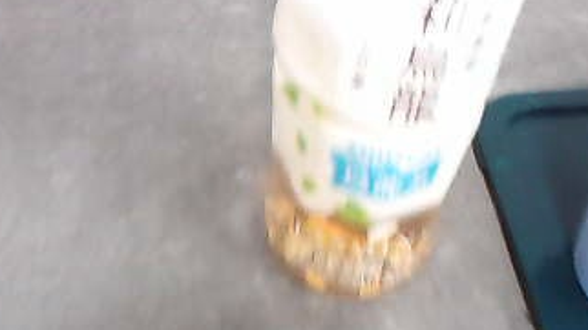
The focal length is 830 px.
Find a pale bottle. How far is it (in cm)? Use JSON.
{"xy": [400, 53], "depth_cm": 20.5}
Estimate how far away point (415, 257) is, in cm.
30.8
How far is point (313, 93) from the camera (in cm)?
23.0
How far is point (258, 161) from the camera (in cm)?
34.2
